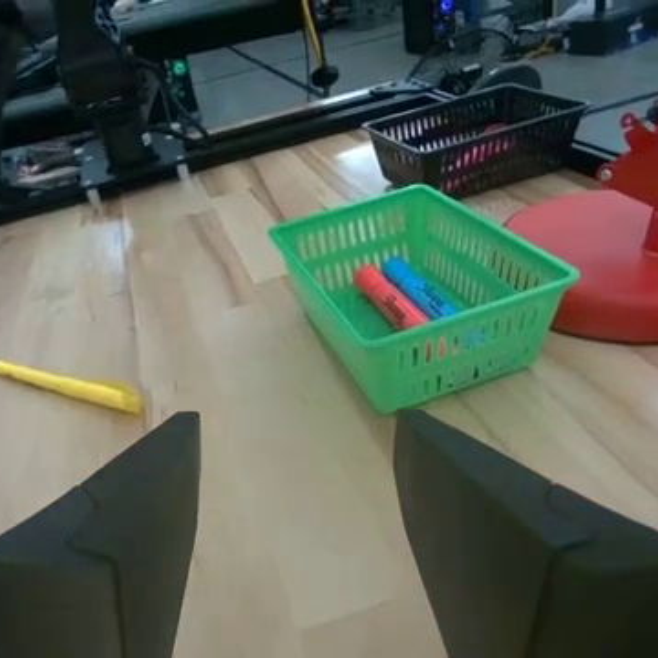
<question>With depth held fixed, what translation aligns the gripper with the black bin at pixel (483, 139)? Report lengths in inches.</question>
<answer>7 to the right, 1 up</answer>
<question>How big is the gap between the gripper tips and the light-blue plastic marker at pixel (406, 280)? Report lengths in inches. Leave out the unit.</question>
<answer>11</answer>
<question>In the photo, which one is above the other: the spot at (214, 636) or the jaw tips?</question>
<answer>The jaw tips</answer>
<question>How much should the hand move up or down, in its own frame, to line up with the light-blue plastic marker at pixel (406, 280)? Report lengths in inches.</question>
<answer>2 down</answer>
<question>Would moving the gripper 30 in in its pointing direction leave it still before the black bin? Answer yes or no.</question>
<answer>No</answer>
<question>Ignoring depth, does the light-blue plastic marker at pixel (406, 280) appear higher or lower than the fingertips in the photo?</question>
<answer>Higher</answer>
